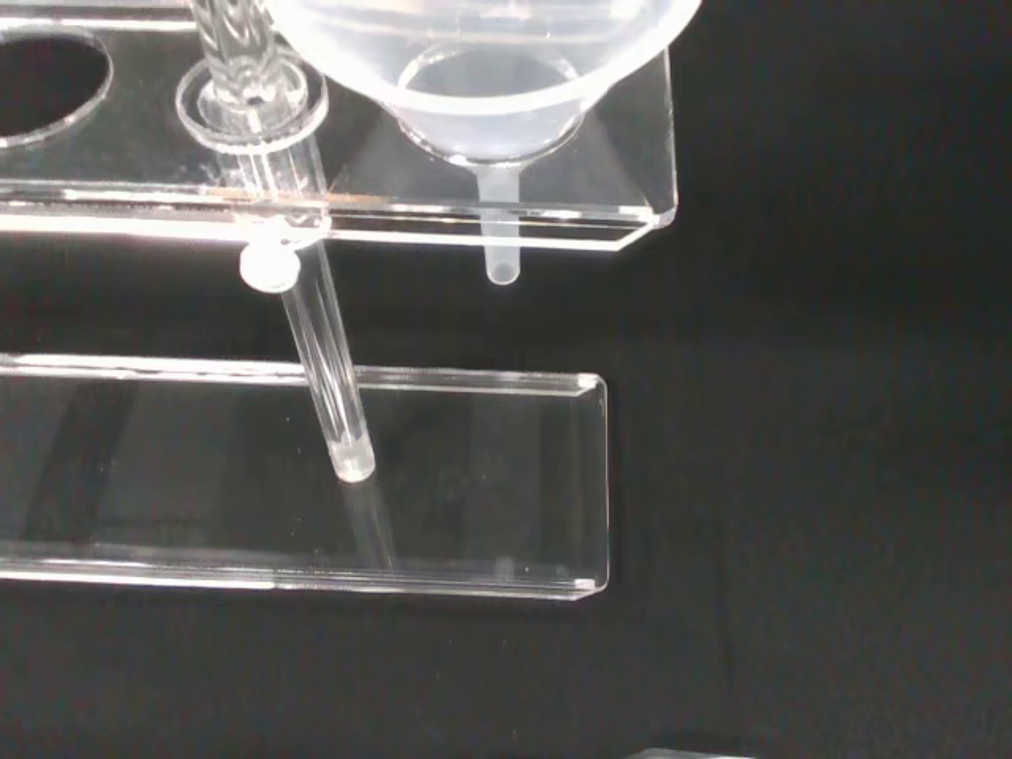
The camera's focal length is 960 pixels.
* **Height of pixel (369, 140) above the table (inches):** 7.4
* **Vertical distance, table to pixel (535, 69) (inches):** 7.6
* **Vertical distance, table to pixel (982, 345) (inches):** 0.0
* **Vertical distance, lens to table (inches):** 13.2
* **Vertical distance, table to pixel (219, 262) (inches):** 0.0
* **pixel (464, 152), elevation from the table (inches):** 7.6
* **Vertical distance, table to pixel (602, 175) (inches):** 7.4
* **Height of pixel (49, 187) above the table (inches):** 7.3
